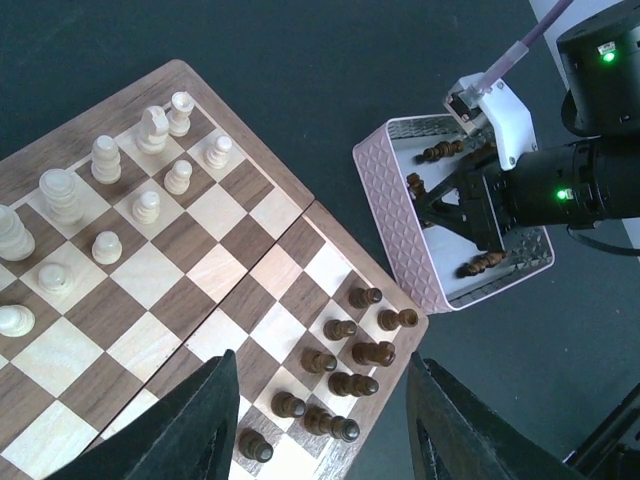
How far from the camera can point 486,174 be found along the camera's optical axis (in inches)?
10.93

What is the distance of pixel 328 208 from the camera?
0.340 m

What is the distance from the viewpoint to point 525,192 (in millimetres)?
277

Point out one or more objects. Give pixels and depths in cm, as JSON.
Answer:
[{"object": "board", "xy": [190, 291], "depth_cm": 24.5}, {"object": "tin", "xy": [394, 224], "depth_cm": 34.1}]

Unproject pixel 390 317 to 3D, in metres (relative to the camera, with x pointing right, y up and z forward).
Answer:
(0.052, -0.057, 0.298)

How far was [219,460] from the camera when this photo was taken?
8.1cm

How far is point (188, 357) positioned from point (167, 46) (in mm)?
238

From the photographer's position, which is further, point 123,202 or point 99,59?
point 99,59

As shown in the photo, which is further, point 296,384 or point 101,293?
point 296,384

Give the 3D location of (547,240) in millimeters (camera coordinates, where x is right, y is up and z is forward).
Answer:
(234, 3, 402)

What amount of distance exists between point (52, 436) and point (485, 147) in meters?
0.430

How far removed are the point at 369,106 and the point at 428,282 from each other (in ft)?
0.620

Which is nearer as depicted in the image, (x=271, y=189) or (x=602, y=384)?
(x=271, y=189)

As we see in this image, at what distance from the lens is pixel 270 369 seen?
0.844 feet

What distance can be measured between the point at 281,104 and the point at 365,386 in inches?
9.52

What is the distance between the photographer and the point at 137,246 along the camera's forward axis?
0.237m

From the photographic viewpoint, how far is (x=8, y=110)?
9.57 inches

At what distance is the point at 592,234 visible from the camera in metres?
0.546
